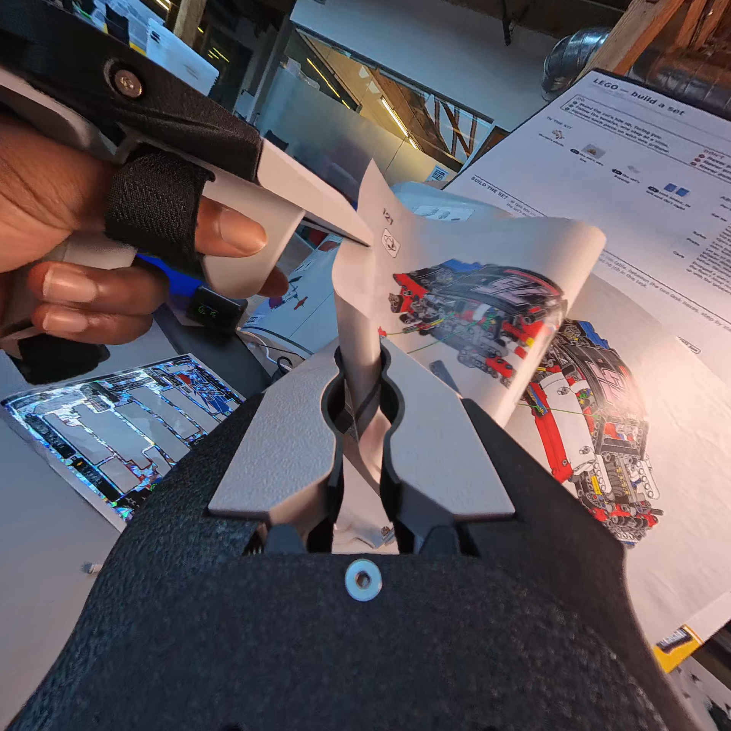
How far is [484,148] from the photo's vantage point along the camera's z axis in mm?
3478

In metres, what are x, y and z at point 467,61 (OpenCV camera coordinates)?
(1.146, -3.408, 3.438)

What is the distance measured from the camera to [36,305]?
120mm

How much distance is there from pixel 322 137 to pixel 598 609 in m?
5.817

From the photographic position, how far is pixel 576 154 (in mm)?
302

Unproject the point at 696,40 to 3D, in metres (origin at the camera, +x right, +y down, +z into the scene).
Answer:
(2.385, -2.341, 2.210)

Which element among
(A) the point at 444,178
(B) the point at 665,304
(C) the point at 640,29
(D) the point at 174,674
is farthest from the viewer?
(A) the point at 444,178

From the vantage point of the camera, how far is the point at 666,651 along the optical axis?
0.191 meters

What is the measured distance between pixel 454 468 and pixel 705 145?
43.3 centimetres

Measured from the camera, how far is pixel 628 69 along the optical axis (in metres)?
1.865

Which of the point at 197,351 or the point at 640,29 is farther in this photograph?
the point at 640,29

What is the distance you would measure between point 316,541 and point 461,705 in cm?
30.7

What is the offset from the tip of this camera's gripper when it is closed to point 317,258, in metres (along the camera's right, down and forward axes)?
(-0.050, -0.098, 0.168)

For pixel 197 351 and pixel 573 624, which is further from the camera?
pixel 197 351

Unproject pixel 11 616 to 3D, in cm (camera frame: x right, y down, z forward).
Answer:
(-20.7, 14.7, 17.9)

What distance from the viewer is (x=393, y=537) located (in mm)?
359

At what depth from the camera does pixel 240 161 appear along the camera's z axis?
0.104 metres

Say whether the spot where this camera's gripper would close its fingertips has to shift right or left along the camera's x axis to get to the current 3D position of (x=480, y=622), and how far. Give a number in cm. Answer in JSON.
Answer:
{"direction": "right", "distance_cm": 1.7}

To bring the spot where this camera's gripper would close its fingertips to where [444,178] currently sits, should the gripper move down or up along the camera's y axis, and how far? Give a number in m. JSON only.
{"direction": "up", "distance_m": 2.305}

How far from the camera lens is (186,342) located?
446mm

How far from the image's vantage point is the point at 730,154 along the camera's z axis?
0.918 ft

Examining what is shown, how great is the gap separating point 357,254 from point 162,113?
0.266ft

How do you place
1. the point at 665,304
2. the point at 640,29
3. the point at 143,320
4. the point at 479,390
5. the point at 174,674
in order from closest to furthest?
the point at 174,674 → the point at 143,320 → the point at 479,390 → the point at 665,304 → the point at 640,29

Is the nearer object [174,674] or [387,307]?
[174,674]

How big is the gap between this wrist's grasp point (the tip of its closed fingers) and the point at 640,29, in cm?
288.7

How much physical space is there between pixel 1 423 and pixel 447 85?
484.3cm

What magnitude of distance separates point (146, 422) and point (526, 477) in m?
0.359
